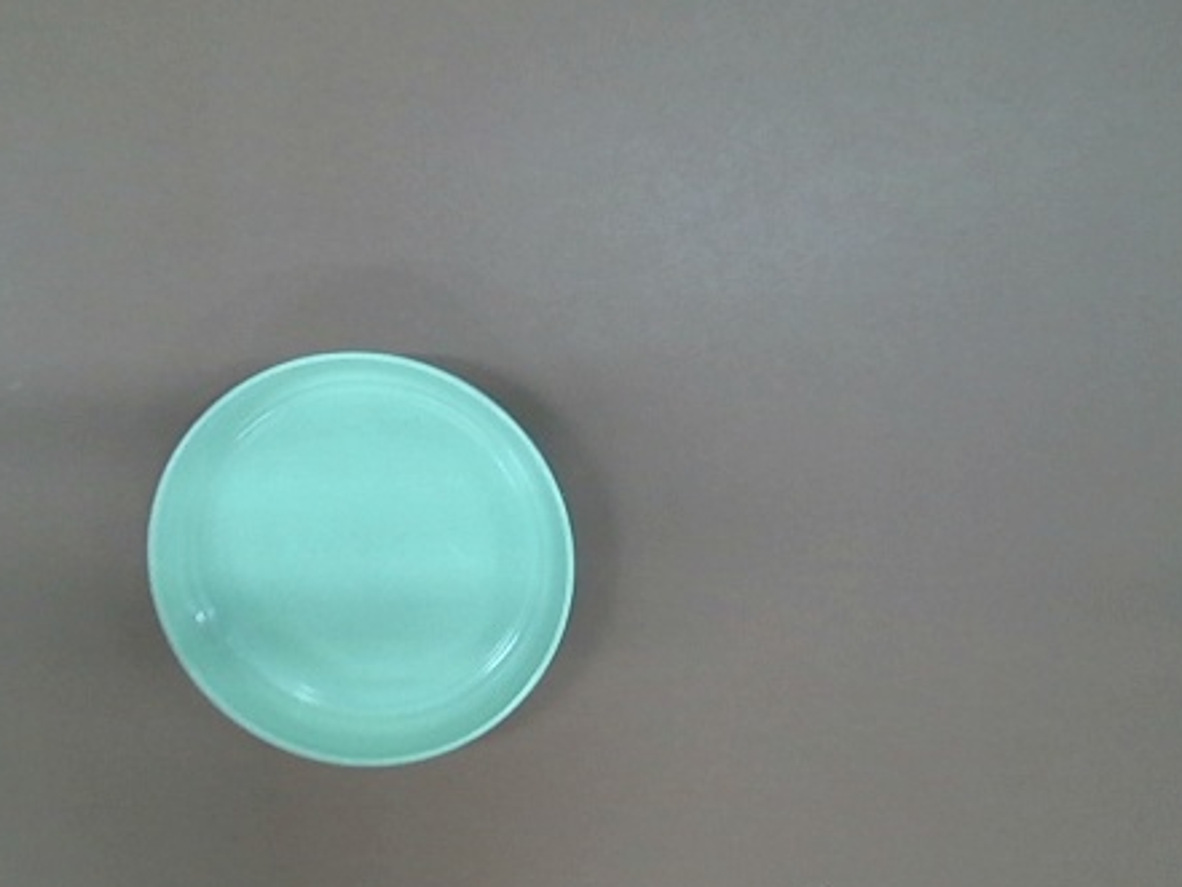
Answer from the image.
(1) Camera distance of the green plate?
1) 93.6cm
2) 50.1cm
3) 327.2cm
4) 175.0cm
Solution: 2
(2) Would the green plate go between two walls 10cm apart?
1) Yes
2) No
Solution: 2
